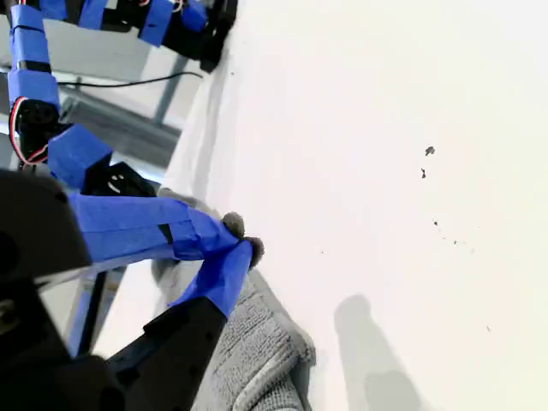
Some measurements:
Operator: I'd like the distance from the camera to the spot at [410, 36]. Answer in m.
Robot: 0.176 meters
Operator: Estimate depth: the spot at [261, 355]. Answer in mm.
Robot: 161 millimeters
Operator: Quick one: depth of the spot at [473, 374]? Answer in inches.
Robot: 4.0 inches
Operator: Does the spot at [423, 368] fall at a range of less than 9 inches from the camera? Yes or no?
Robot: Yes
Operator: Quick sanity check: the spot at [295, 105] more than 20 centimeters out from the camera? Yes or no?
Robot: Yes
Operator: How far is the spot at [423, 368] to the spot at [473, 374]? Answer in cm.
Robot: 1.6 centimeters
